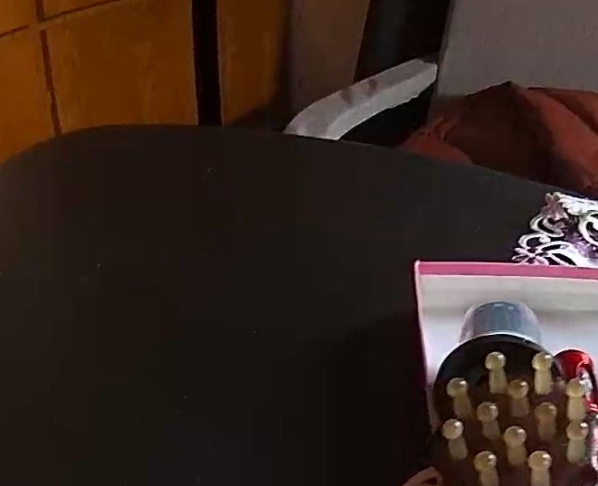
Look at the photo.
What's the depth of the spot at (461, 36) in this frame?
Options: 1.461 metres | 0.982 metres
0.982 metres
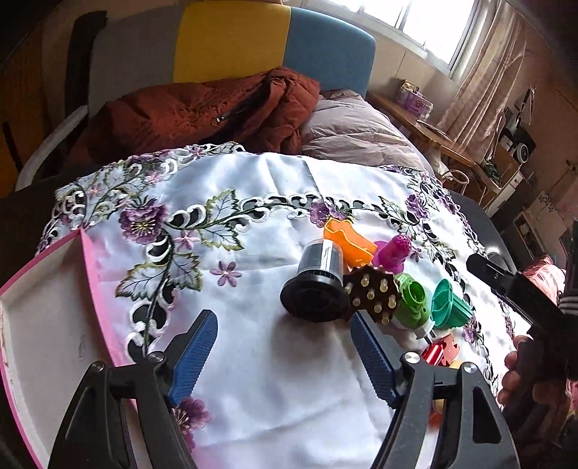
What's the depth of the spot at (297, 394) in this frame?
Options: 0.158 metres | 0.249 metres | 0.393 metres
0.158 metres
